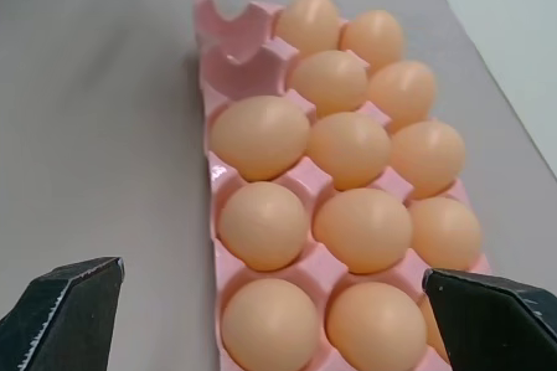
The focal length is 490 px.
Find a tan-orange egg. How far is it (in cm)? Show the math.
Location: (272, 326)
Edges: (235, 292), (308, 365)
Span in the image = √((308 − 235)² + (365 − 292)²) = 103 px
Real span ≈ 4.0 cm
Depth = focal length × real span / span in the image = 490 × 4.0 / 103 = 19.0 cm
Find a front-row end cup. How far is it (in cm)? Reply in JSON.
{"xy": [235, 36], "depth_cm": 30.0}
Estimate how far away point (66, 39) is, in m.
0.281
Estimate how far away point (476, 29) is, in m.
0.403
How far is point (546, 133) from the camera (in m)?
0.356
